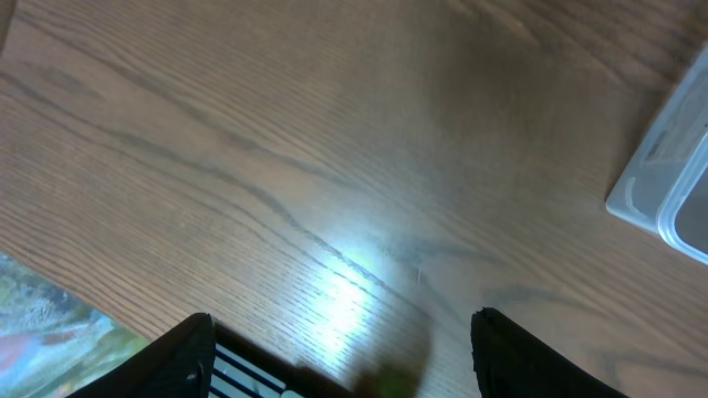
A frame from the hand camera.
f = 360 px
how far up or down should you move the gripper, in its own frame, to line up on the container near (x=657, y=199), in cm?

2.9 down

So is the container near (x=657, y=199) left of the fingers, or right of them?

right

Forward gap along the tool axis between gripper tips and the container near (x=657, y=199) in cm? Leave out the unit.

13.7

